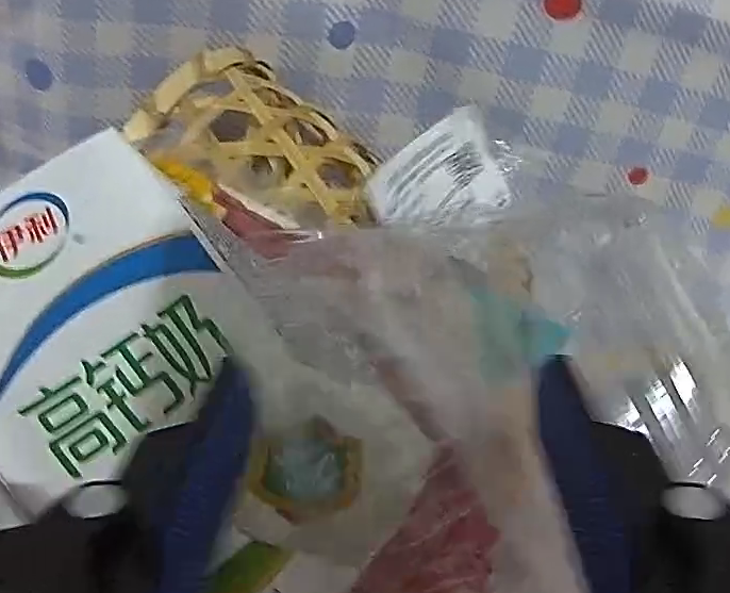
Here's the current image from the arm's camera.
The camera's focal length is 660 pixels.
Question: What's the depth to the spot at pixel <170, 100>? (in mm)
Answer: 200 mm

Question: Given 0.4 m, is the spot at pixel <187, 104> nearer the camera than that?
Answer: Yep

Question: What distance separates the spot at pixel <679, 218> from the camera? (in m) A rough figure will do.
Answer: 0.28 m

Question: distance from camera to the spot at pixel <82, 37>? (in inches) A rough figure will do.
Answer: 9 in

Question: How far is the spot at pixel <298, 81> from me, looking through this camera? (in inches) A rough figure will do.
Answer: 10 in

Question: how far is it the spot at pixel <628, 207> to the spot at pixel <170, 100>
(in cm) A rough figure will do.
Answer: 20 cm

